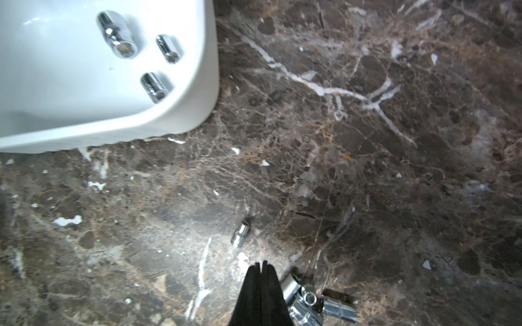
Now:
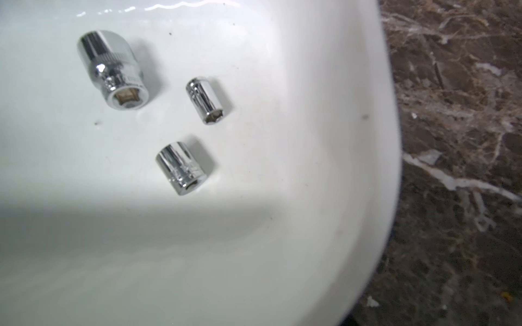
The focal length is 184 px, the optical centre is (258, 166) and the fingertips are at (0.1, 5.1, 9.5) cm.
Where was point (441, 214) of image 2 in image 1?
[312, 111]
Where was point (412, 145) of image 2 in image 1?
[297, 68]
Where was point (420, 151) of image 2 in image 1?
[302, 72]
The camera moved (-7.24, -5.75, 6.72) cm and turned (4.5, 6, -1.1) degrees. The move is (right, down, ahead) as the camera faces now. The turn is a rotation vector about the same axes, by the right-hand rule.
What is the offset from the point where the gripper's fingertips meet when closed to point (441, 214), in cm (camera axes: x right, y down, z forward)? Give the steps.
Same point in image 1: (312, 111)
Lens distortion: small
Without the rotation = (312, 111) rotated by (-4.5, -6, 1.1) degrees = (292, 128)
Disparity in x = 292 − 441 = -149 px
Pixels from centre = 292 − 258 = 34 px
Depth = (focal length × move right − pixels from centre × move ahead) ÷ disparity = (184 × (-7.24) − 34 × 6.72) ÷ (-149) = (-1332.16 − 228.48) ÷ (-149) = -1560.64 ÷ (-149) = 10.5 cm
Right of the camera ≈ 10.5 cm
Down from the camera ≈ 2.5 cm
From the fingertips = (right, down, depth) − fingertips = (10.5, 2.5, 10.5) − (0.1, 5.1, 9.5) = (10.4, -2.6, 1.0) cm
Is that point where the fingertips would close? no
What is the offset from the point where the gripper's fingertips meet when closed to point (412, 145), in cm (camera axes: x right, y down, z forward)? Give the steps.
Same point in image 1: (297, 68)
Lens distortion: small
Without the rotation = (297, 68) rotated by (-4.5, -6, 1.1) degrees = (278, 88)
Disparity in x = 278 − 412 = -134 px
Pixels from centre = 278 − 258 = 20 px
Depth = (focal length × move right − pixels from centre × move ahead) ÷ disparity = (184 × (-7.24) − 20 × 6.72) ÷ (-134) = (-1332.16 − 134.4) ÷ (-134) = -1466.56 ÷ (-134) = 10.9 cm
Right of the camera = (x − centre x) × depth ÷ focal length = (412 − 258) × 10.9 ÷ 184 = 9.1 cm
Down from the camera = (y − centre y) × depth ÷ focal length = (145 − 166) × 10.9 ÷ 184 = -1.2 cm
From the fingertips = (right, down, depth) − fingertips = (9.1, -1.2, 10.9) − (0.1, 5.1, 9.5) = (9.0, -6.3, 1.4) cm
Is that point where the fingertips would close? no
